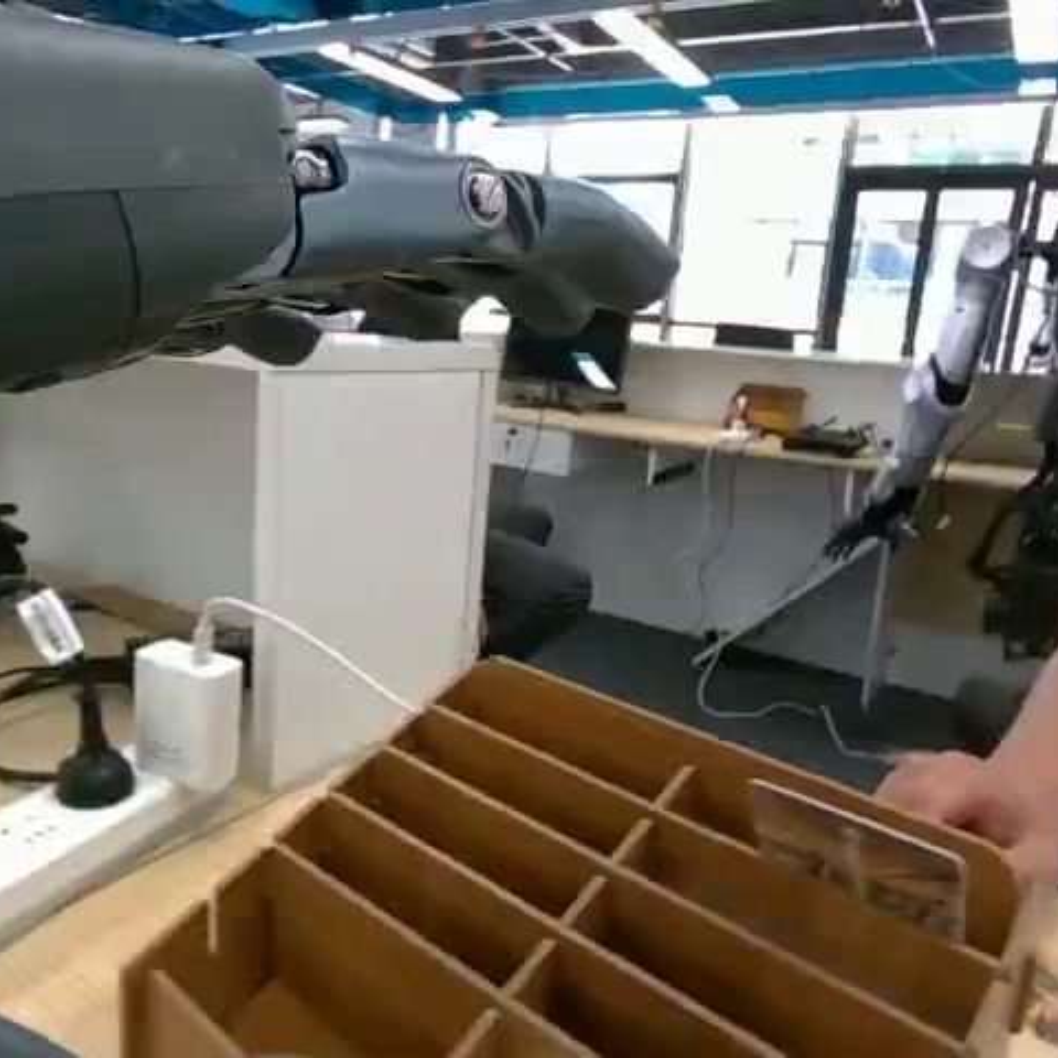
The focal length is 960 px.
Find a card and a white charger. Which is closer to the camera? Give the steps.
Card: pixel (889, 869), depth: about 24.0 cm
White charger: pixel (188, 684), depth: about 45.9 cm
Compare the depths: 24.0 < 45.9
Answer: card
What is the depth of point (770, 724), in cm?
244.6
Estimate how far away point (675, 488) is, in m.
2.75
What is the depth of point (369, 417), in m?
0.53
